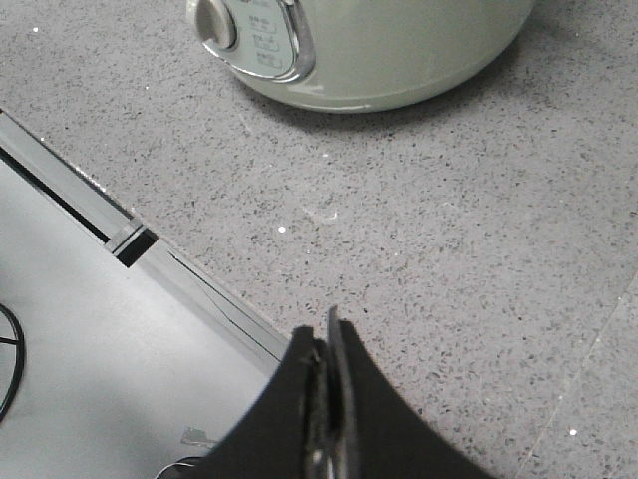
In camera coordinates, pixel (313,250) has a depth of 30.0 cm.
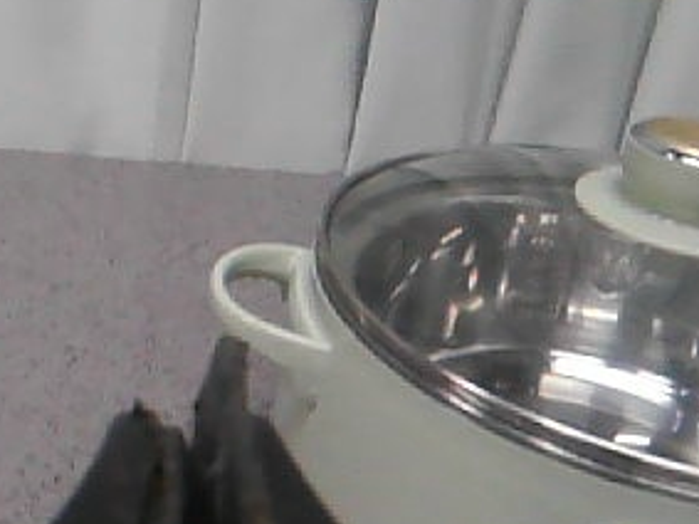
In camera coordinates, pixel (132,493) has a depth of 10.3 cm.
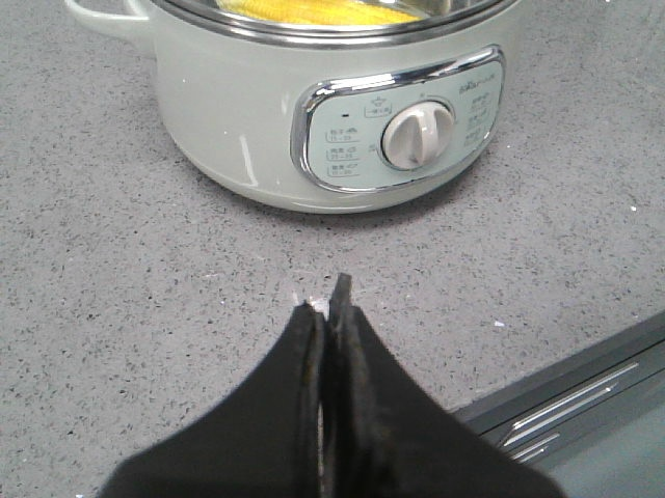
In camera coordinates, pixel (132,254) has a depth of 31.6 cm.
